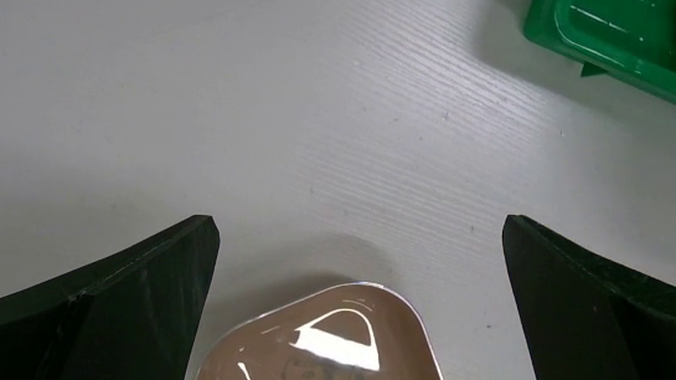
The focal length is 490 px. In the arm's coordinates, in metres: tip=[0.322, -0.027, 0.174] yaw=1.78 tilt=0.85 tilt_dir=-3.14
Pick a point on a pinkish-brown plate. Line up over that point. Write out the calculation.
Pinkish-brown plate: pixel (330, 379)
Where the gripper would land: (311, 181)
Error right in the picture ≈ 0.010 m
Error up in the picture ≈ -0.132 m
Picture right, in the arm's axes = (cos(yaw), sin(yaw)) = (cos(1.78), sin(1.78)) = (-0.208, 0.978)
Picture up, in the arm's axes = (-sin(yaw), cos(yaw)) = (-0.978, -0.208)
Move = error right · picture right + error up · picture up = 0.010 · (-0.208, 0.978) + (-0.132) · (-0.978, -0.208) = (0.127, 0.037) m
Goal = tip + move = (0.322, -0.027) + (0.127, 0.037) = (0.449, 0.010) m
Length of the move = √(0.127² + 0.037²) = 0.132 m
Lined up already (within 0.02 m)? 0.132 ≥ 0.02, so no
